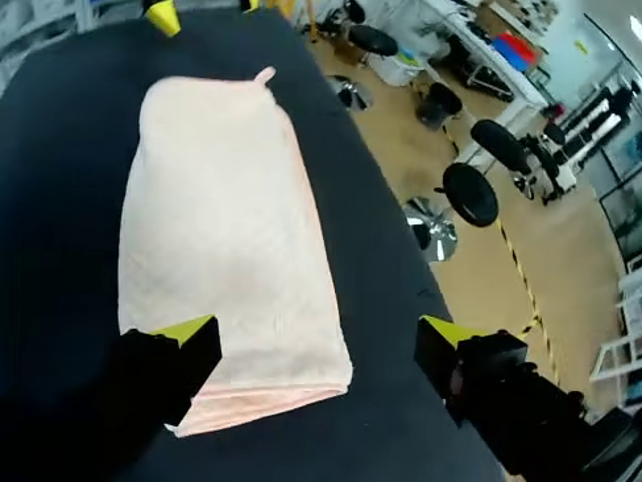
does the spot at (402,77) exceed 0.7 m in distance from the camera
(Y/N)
Y

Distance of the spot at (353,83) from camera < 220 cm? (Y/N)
Y

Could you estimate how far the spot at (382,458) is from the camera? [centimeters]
Close to 21.4 cm.

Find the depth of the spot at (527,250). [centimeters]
Approximately 149.7 cm.

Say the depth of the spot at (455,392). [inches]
Roughly 3.0 in.

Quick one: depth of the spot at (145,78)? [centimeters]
Roughly 32.9 cm.

